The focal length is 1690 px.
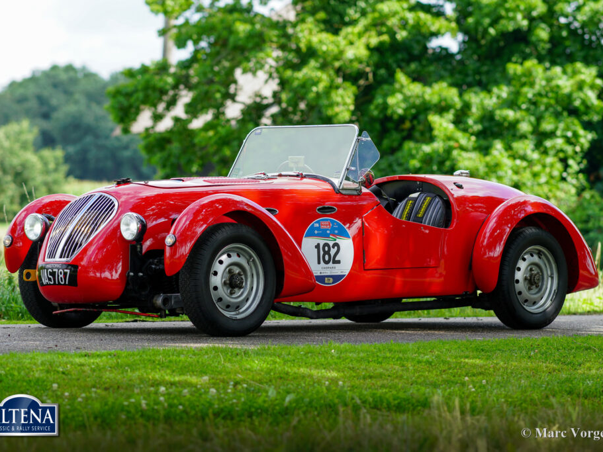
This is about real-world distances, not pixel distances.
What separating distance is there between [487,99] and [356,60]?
370cm

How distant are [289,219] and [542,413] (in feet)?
22.5

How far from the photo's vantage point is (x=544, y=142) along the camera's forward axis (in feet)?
144

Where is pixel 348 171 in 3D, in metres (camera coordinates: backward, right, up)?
(-16.33, 0.45, 0.53)

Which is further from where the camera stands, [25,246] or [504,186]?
[504,186]

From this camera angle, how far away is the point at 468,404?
8086 mm

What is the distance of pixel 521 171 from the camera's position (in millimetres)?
42970

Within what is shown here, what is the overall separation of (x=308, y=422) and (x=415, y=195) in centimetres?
1067

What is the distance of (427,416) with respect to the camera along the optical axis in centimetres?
769

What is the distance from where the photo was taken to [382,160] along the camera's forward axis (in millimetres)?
46907

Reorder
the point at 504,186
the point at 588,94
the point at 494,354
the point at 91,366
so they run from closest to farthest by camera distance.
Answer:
1. the point at 91,366
2. the point at 494,354
3. the point at 504,186
4. the point at 588,94

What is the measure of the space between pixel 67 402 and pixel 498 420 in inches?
76.8

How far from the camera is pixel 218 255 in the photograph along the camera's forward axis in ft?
43.4

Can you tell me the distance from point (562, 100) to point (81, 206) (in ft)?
101

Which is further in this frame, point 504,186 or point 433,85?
point 433,85

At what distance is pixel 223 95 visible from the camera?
48375mm

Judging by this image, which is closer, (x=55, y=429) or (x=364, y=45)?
(x=55, y=429)

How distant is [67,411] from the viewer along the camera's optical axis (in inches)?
294

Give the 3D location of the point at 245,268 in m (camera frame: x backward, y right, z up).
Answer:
(-13.65, -0.45, -0.34)

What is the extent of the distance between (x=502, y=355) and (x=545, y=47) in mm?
35322

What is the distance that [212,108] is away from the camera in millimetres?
48531

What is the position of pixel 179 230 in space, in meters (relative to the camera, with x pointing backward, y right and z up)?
(-12.81, -0.92, -0.04)

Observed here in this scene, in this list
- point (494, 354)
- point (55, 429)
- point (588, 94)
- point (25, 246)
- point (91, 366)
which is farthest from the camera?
point (588, 94)
